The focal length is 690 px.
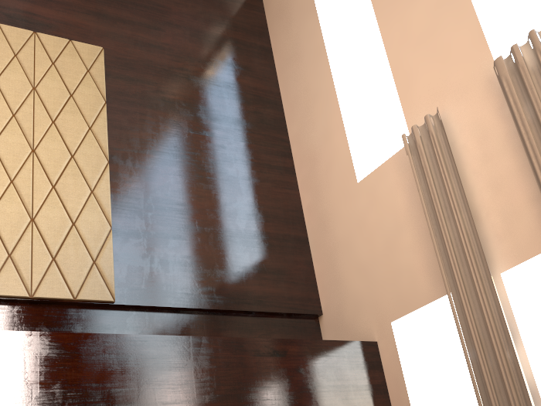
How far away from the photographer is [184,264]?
5.39 m

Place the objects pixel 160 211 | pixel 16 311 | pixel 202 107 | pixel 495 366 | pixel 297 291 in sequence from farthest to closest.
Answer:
pixel 202 107 > pixel 297 291 > pixel 160 211 > pixel 16 311 > pixel 495 366

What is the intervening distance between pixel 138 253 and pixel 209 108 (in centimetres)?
172

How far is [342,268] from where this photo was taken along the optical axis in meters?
5.72

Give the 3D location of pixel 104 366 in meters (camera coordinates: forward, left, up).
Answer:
(4.07, 0.99, -0.98)

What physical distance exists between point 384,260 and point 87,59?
9.82 ft

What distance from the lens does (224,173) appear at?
6.04 m

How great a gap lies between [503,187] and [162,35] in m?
3.52

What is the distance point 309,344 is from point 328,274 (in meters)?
1.06

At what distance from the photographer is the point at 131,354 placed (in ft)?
13.7

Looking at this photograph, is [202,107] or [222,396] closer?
[222,396]

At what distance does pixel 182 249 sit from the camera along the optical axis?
544 centimetres

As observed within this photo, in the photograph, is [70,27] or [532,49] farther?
[70,27]

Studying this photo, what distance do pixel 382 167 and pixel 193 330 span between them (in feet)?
6.37

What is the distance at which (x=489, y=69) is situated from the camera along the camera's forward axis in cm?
463

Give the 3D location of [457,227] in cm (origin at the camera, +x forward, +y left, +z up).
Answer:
(457, -122, -16)

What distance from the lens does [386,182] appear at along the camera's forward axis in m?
5.38

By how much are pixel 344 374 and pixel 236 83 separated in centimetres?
305

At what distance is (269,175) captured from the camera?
20.7 feet

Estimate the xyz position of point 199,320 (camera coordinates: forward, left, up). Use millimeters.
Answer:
(5308, 550, -912)

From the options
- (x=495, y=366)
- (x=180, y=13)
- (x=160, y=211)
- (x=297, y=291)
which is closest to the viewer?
(x=495, y=366)

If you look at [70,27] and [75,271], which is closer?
[75,271]

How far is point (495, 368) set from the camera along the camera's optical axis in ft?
14.0
